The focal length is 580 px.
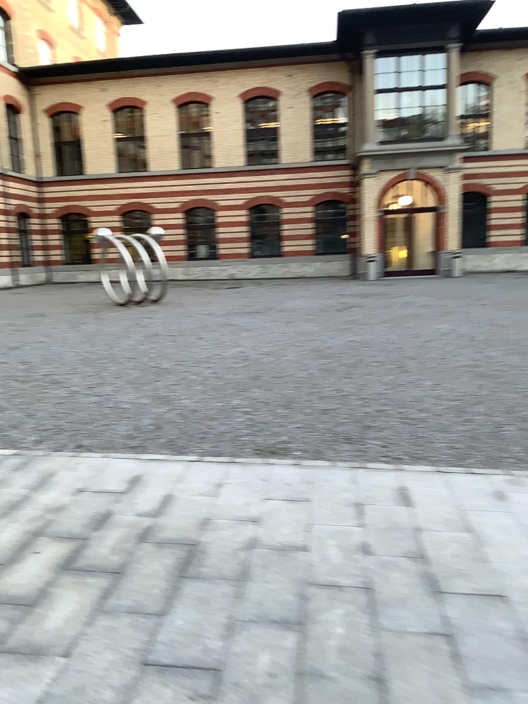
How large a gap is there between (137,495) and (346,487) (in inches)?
53.1

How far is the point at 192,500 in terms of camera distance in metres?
3.61

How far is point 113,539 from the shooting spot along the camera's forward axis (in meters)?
3.12

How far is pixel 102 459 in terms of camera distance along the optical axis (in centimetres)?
434

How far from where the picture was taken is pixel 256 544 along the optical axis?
121 inches

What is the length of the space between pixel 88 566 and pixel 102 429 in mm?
2199

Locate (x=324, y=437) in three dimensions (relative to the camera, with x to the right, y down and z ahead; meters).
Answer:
(0.51, 0.77, 4.80)

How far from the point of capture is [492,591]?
264 centimetres

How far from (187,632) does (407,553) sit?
47.5 inches

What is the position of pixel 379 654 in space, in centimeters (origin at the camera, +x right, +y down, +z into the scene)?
(45, 119, 223)

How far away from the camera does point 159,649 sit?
89.4 inches

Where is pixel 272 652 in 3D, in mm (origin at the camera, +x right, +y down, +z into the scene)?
(36, 1188, 2256)

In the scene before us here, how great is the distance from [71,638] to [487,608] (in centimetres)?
174

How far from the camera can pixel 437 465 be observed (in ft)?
14.0

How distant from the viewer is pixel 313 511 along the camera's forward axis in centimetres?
346

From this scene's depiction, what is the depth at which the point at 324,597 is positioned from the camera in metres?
2.61
